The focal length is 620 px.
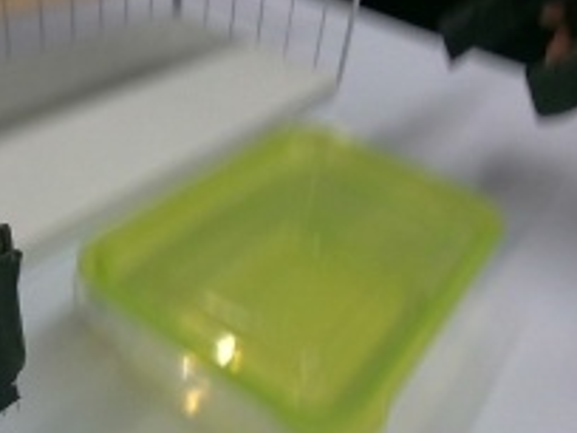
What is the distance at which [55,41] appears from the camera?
1.352 feet

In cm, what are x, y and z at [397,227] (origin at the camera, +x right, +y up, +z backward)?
(5.0, -0.5, -28.9)

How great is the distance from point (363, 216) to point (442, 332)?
0.066 meters

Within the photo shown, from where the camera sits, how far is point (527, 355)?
26.5 centimetres

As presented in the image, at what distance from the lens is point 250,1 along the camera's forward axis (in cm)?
58.5

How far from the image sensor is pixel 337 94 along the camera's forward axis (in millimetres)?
447

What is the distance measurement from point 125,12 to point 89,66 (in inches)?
4.05

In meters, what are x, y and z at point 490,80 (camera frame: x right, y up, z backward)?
(0.164, 0.110, -0.513)

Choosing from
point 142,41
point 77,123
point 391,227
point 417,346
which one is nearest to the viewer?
point 417,346

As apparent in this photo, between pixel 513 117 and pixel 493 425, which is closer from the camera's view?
pixel 493 425

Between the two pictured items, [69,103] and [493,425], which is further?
[69,103]

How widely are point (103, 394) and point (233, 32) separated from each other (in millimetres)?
372

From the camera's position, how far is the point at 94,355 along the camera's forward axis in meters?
0.228

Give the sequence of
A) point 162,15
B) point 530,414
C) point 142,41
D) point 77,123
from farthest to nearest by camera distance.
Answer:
1. point 162,15
2. point 142,41
3. point 77,123
4. point 530,414

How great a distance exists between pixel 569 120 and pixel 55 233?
1.270ft

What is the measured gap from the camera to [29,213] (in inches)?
10.39

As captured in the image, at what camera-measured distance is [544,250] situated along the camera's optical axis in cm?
33.1

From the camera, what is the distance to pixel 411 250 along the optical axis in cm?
28.7

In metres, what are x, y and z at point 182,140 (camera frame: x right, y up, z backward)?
(-0.058, 0.042, -0.335)

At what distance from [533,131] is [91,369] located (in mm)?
355

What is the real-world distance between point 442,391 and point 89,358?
0.137 meters

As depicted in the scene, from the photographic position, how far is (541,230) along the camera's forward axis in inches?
13.59

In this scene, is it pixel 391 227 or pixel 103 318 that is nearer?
pixel 103 318
